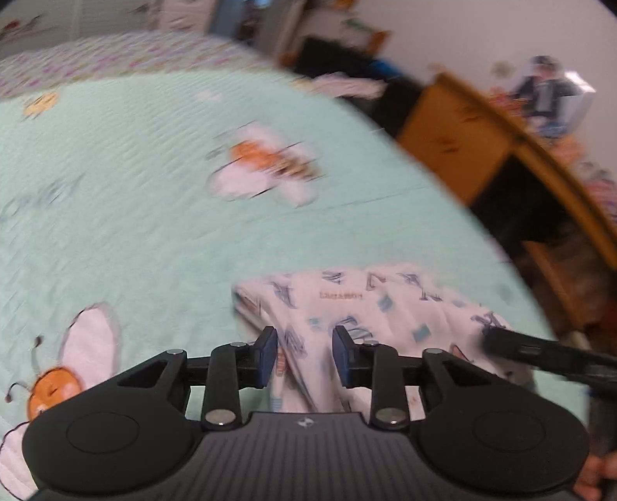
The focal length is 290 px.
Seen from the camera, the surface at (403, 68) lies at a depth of 60.8 inches.
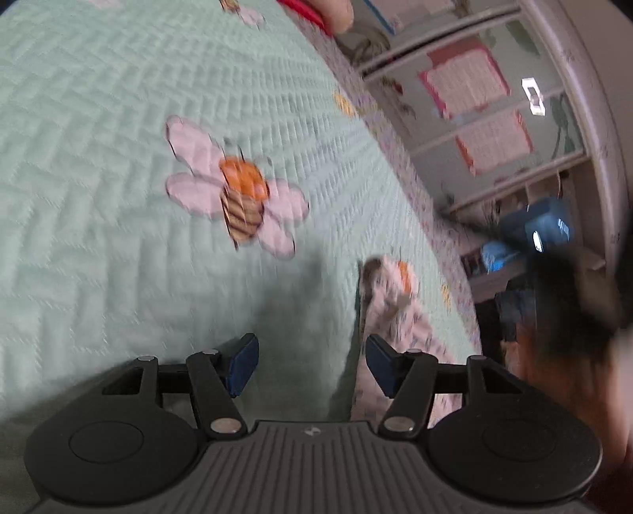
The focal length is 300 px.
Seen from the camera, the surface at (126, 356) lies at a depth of 4.4 inches.
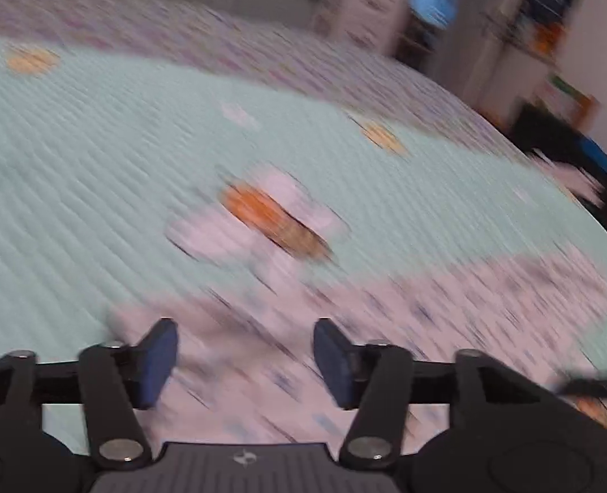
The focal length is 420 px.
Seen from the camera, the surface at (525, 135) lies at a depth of 66.5 inches.
